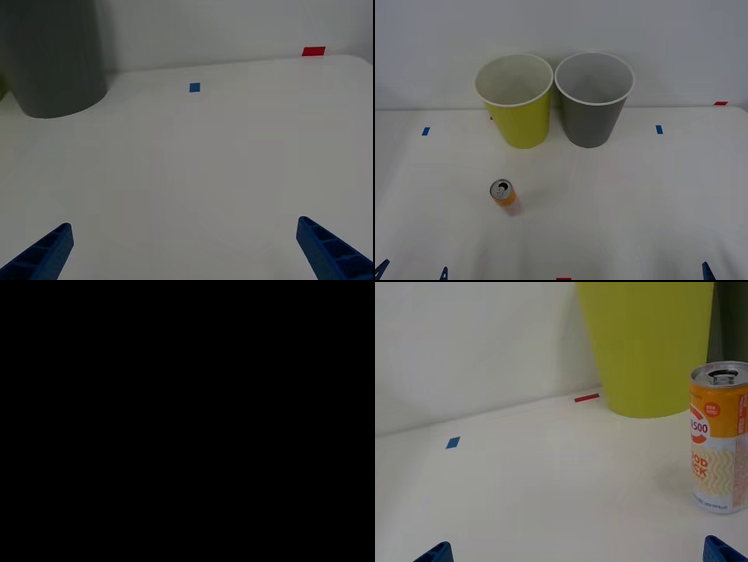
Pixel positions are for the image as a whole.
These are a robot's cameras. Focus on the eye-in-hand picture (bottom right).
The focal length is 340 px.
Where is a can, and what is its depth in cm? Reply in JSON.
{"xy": [723, 437], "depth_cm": 27.3}
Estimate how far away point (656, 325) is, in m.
0.43
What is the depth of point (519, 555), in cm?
32.2
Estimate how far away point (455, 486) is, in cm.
45.3
